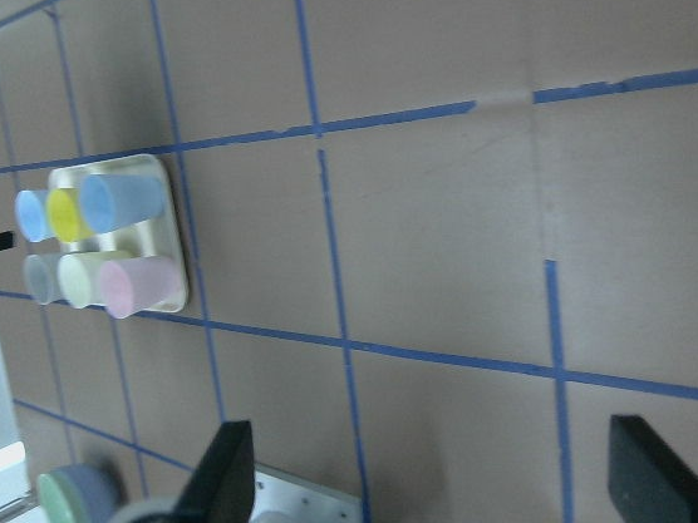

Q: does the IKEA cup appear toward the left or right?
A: left
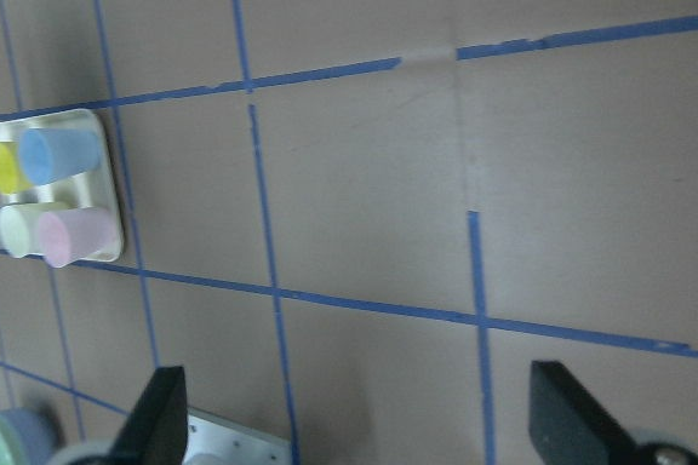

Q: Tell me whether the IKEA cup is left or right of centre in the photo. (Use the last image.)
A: left
